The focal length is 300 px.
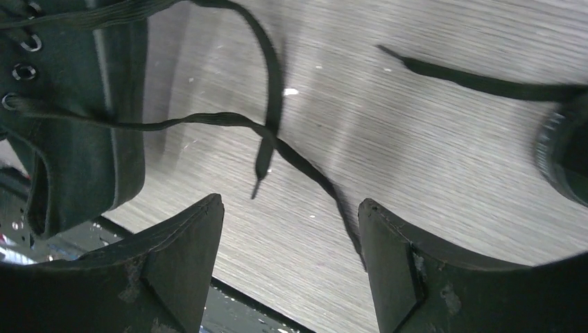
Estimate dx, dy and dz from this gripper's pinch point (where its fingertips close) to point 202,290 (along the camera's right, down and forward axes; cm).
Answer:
(-3.3, 3.1, -3.4)

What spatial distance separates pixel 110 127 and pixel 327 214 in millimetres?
159

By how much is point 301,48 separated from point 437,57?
87 mm

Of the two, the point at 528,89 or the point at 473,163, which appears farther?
the point at 473,163

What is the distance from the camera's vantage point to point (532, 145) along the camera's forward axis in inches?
6.99

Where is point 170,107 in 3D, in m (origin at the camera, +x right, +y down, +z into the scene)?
(-0.105, -0.051, 0.252)

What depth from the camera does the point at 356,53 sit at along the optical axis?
7.66 inches

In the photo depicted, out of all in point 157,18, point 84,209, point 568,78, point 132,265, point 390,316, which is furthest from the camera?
point 157,18

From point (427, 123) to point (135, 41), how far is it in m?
0.18

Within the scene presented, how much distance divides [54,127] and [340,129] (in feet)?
0.57

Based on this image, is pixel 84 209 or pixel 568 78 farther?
pixel 84 209

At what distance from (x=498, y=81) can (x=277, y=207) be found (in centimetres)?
17.3

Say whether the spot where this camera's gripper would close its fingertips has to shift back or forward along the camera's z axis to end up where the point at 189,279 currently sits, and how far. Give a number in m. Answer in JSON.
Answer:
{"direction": "back", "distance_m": 0.048}

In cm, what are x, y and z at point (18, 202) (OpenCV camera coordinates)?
(-32.0, 4.0, 34.3)

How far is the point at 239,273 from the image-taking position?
27.9cm

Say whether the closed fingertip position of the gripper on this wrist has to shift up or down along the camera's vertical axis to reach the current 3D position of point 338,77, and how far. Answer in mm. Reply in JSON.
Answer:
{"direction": "up", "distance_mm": 78}

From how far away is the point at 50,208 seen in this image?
18.7 cm

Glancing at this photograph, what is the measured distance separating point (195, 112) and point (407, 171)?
0.560 ft

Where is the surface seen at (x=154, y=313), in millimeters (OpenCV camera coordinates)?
(-36, 37, 76)

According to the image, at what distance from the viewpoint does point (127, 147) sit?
202 millimetres

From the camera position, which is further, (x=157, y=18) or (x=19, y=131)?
(x=157, y=18)

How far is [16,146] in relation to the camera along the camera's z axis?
0.598ft

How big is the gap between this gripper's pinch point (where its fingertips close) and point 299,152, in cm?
8.2

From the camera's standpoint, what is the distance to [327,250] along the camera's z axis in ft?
0.80

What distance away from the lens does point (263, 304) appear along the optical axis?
0.929 feet

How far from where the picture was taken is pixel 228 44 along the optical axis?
0.22 m

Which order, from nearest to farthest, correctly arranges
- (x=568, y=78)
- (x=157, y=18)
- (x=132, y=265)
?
(x=132, y=265) → (x=568, y=78) → (x=157, y=18)
